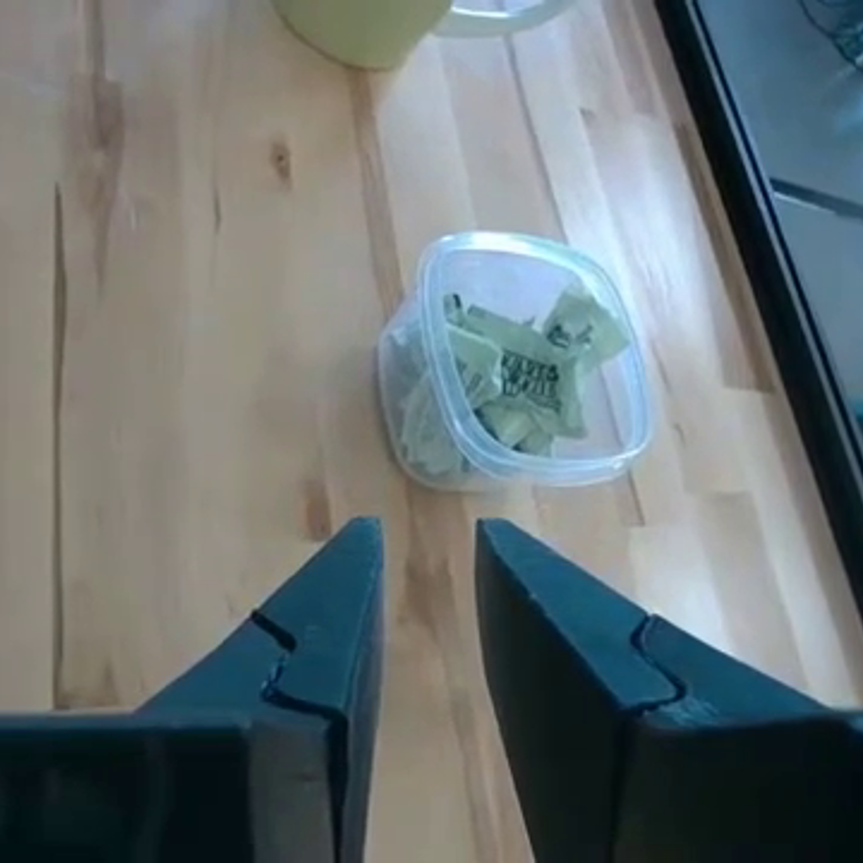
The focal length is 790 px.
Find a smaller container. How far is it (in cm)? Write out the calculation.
Pixel: (507, 272)
Edge pixels: (379, 361), (641, 361)
Span in the image = 641 - 379 = 262 px
Real span ≈ 9.2 cm
Depth = focal length × real span / span in the image = 790 × 9.2 / 262 = 27.7 cm
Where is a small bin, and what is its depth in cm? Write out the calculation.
Pixel: (511, 411)
Edge pixels: (379, 361), (641, 361)
Span in the image = 641 - 379 = 262 px
Real span ≈ 9.2 cm
Depth = focal length × real span / span in the image = 790 × 9.2 / 262 = 27.7 cm
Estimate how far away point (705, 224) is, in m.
0.431
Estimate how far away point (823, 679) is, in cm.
33.9
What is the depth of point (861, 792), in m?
0.039
